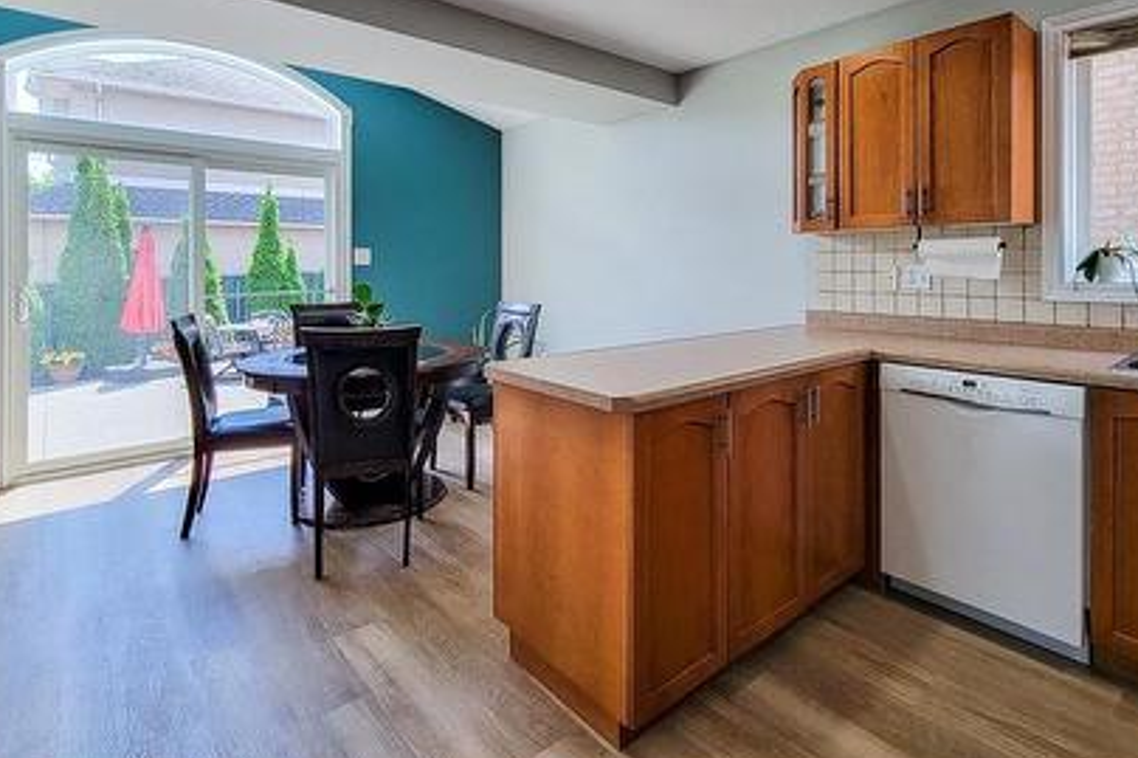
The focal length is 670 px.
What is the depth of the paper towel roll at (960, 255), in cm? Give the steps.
Opposite edges: (915, 257), (1003, 257)
Actual size ≈ 35.4 cm
Apparent size = 1003 - 915 = 88 px
Distance from the camera = focal length · actual size / apparent size = 670 · 35.4 / 88 = 269.5 cm
